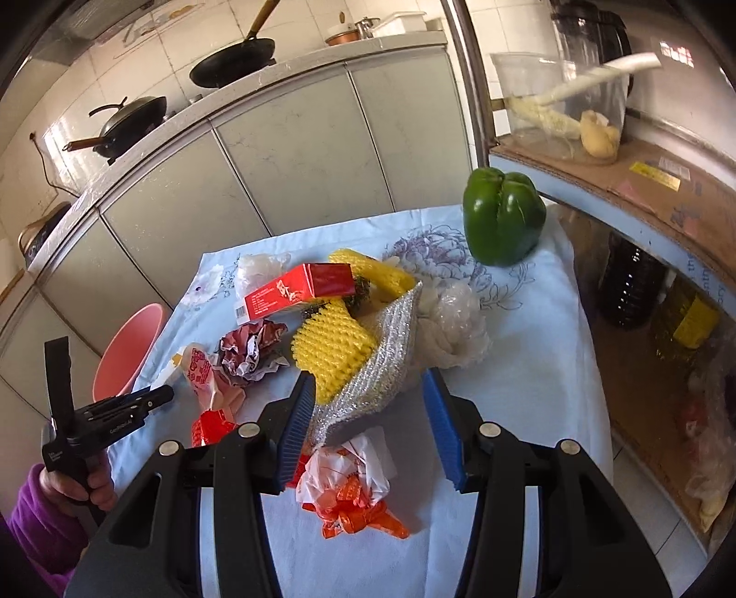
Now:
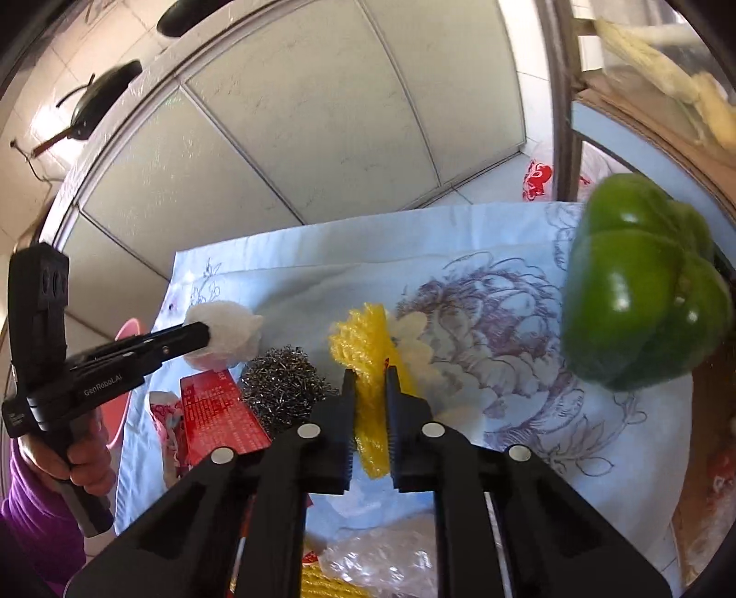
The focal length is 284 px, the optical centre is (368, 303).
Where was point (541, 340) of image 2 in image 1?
[462, 258]
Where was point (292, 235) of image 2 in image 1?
[313, 231]
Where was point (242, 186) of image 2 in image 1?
[244, 226]
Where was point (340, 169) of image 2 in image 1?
[323, 221]
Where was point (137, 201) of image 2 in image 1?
[153, 220]
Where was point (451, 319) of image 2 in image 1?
[412, 257]
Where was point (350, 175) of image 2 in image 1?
hidden
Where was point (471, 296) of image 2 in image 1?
[422, 245]
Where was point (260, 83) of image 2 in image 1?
[271, 142]
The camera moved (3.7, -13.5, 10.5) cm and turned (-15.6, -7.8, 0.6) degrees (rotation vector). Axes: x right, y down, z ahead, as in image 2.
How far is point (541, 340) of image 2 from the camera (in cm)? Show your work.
Match in image 1: (462, 258)
Lens distortion: too large to triangulate
Depth by eye ~ 12.7 cm
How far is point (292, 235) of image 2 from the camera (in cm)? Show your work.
Match in image 1: (313, 231)
Lens distortion: small
Corrected for the turn = (313, 231) rotated by (15.6, 7.8, -0.6) degrees = (347, 143)
Shift in y = 143 - 235 = -92 px
Pixels from centre = 143 - 303 = -160 px
Depth = (focal length * move down - pixels from centre * move ahead) / shift = (284 * (-13.5) - (-160) * 10.5) / (-92) = (-3834 - (-1680)) / (-92) = -2154 / (-92) = 23.4 cm
